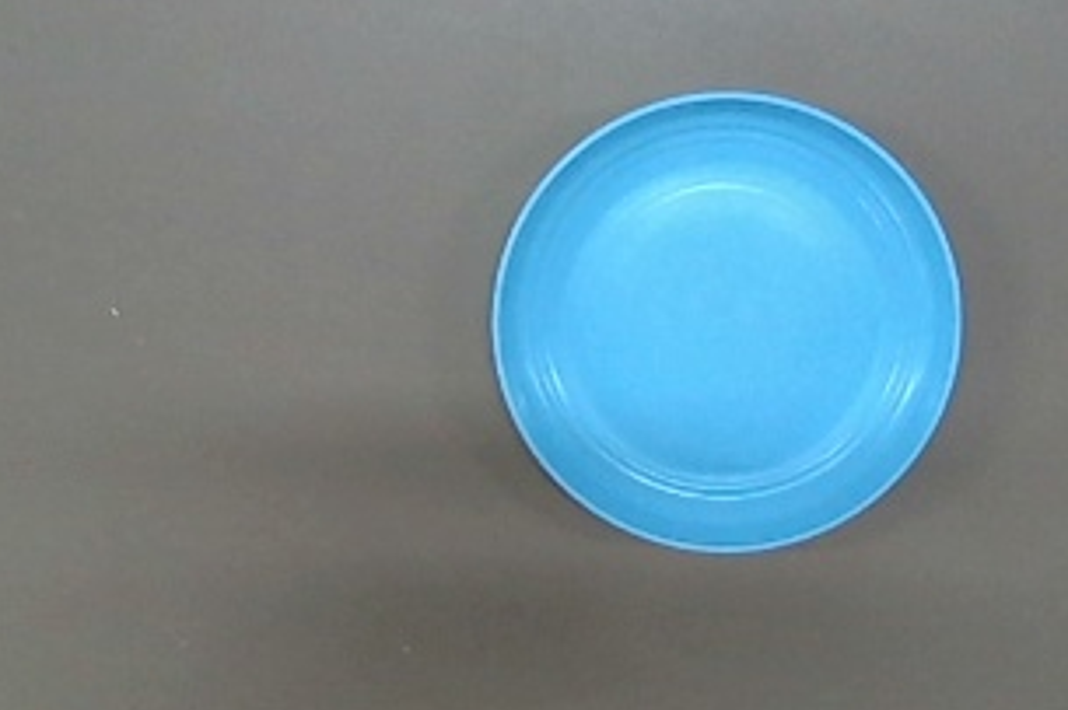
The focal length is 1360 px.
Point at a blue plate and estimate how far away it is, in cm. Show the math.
Position in the image: (730, 285)
Opposite edges: (495, 323), (961, 323)
Apparent span = 961 - 495 = 466 px
Physical span ≈ 19.6 cm
Distance = focal length × physical span / apparent span = 1360 × 19.6 / 466 = 57.2 cm
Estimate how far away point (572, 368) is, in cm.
59.2
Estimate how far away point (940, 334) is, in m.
0.572
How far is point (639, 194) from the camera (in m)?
0.589
